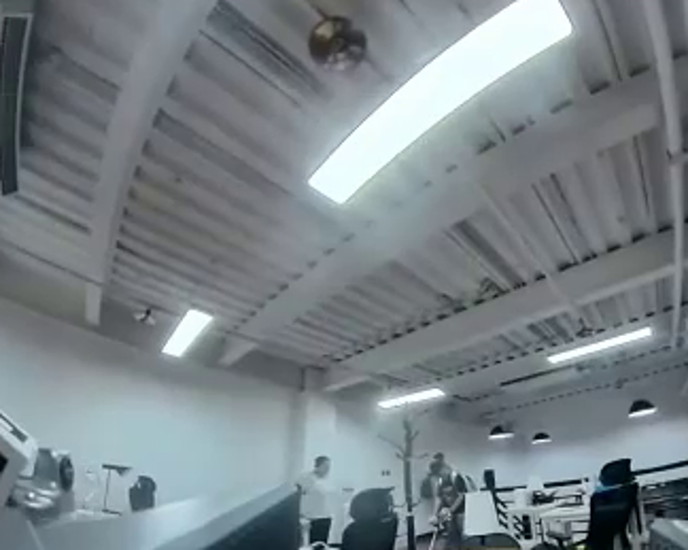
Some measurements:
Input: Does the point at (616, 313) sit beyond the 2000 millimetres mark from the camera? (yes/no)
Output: yes
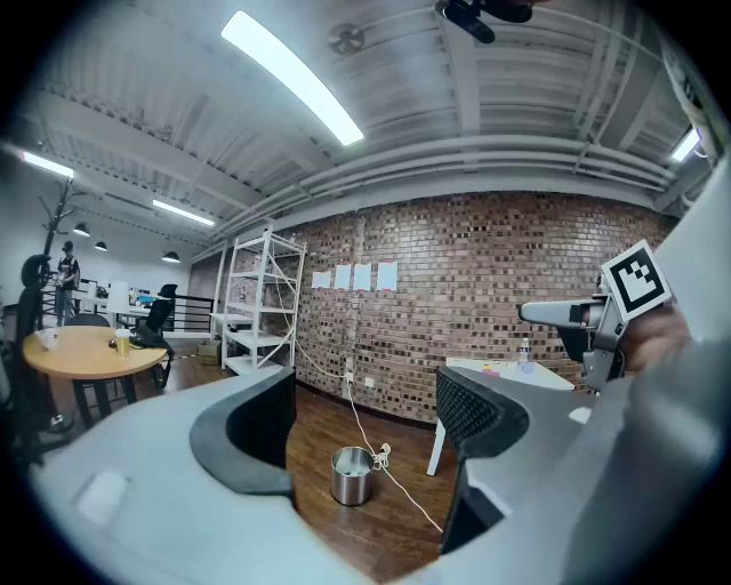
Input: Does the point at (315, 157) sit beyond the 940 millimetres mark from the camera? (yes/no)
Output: yes
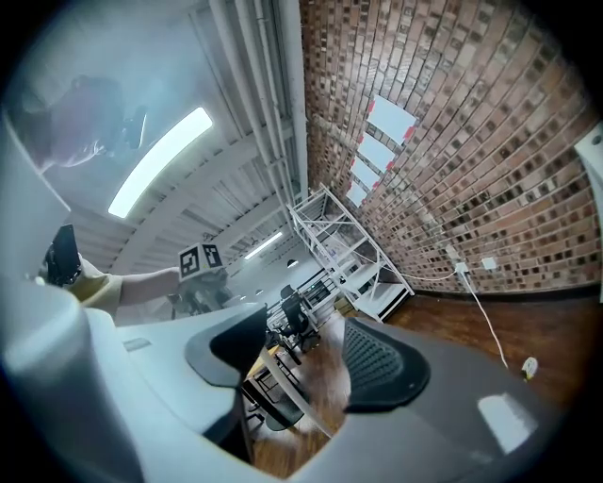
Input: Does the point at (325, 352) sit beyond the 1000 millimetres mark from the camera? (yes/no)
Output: yes
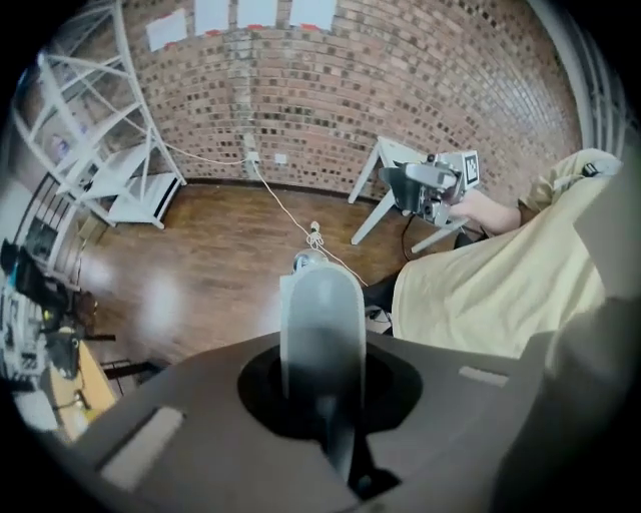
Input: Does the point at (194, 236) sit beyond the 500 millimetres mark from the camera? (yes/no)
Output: yes
